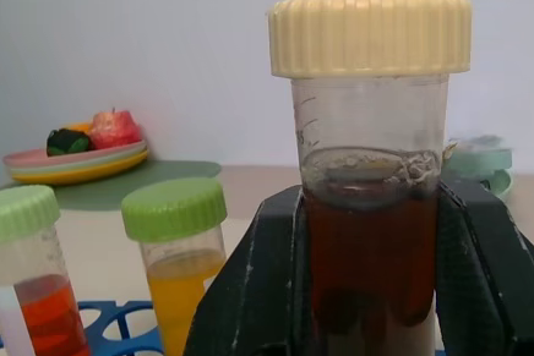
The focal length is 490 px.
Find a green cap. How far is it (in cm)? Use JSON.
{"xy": [178, 208], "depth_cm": 15.5}
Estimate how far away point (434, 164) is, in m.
0.081
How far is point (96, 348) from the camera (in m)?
0.201
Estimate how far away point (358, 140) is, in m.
0.076
